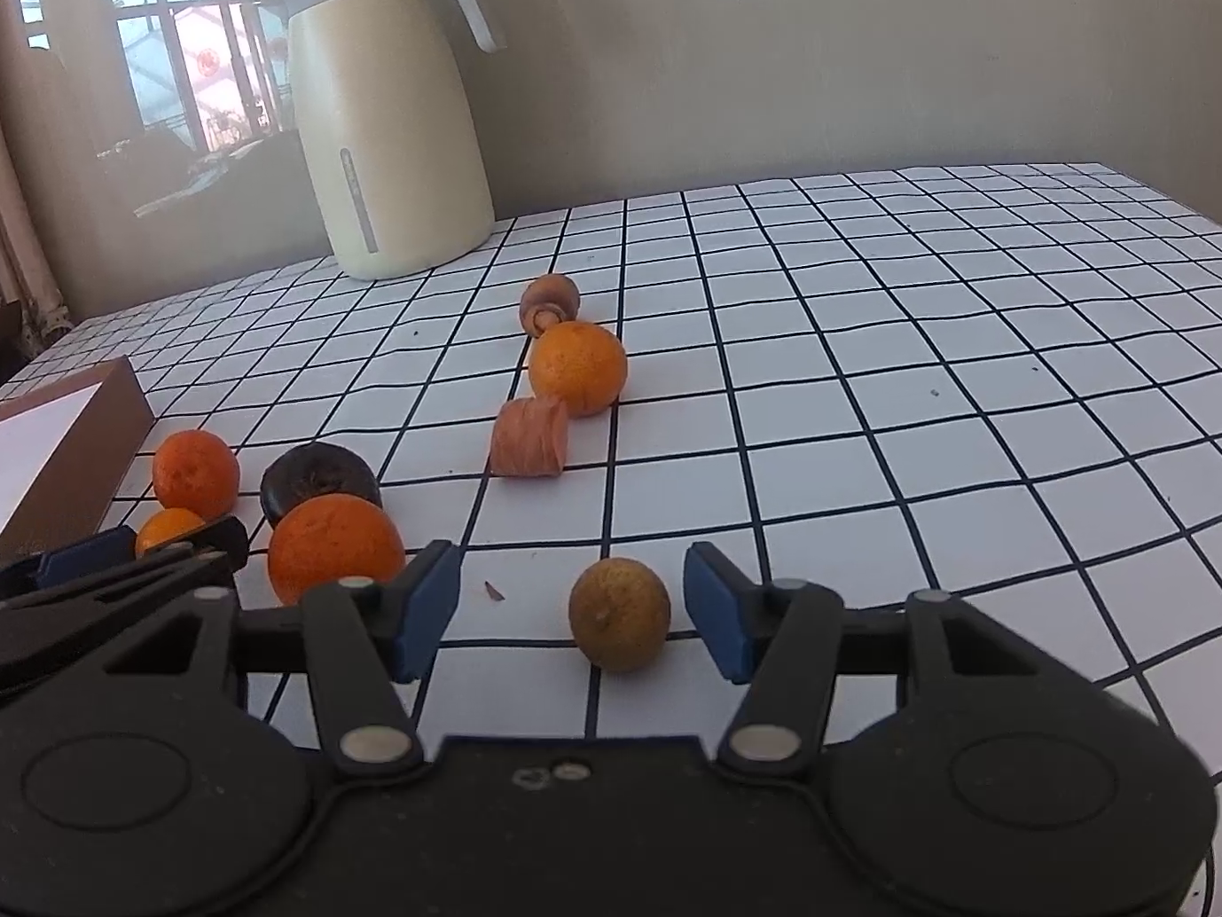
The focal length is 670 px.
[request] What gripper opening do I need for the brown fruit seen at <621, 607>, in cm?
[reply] About 2.5 centimeters.
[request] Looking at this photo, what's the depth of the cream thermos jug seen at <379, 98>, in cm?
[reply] About 41.3 centimeters.
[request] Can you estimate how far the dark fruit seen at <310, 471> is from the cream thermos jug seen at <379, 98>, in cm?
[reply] About 30.6 centimeters.
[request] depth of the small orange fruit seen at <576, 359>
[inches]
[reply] About 9.9 inches.
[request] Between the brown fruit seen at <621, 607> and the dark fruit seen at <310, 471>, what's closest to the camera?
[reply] The brown fruit.
